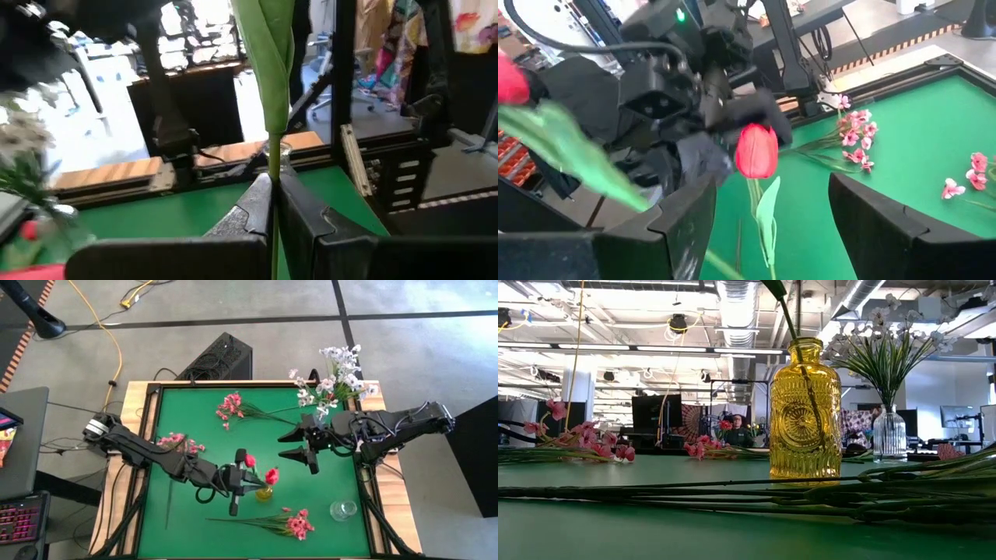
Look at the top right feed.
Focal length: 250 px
The side-to-side move that centers the gripper on the red bud at column 756, row 150 is 0.006 m left.
The forward offset of the red bud at column 756, row 150 from the gripper's fingertips along the approach axis is 0.087 m.
